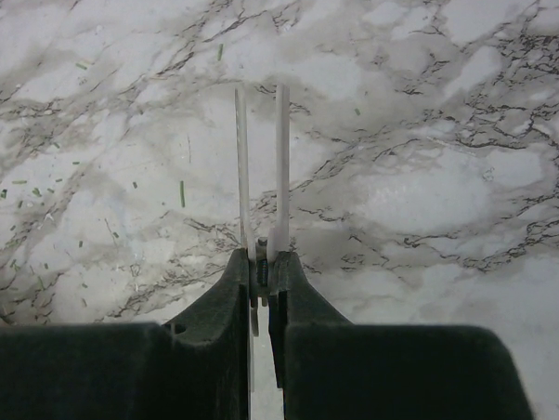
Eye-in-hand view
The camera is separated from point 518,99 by 0.216 meters.
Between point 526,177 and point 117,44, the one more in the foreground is point 526,177.
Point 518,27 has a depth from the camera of 0.218 meters.
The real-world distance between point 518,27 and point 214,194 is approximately 0.217 meters.
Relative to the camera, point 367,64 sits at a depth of 0.234 meters.
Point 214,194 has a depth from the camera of 0.250 meters.
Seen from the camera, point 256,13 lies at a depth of 0.250 meters.
